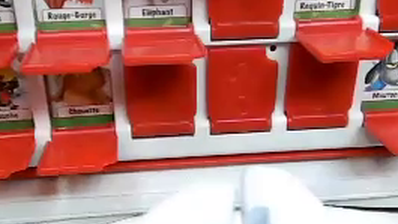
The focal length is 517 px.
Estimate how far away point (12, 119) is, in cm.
21.1
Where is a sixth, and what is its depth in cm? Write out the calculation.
Location: (319, 87)
Edges: (287, 86), (353, 92)
Size in the image = √((353 - 287)² + (92 - 86)²) = 66 px
Real size ≈ 2.8 cm
Distance from the camera = focal length × real size / size in the image = 517 × 2.8 / 66 = 21.9 cm
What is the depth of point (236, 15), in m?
0.19
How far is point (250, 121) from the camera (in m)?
0.21
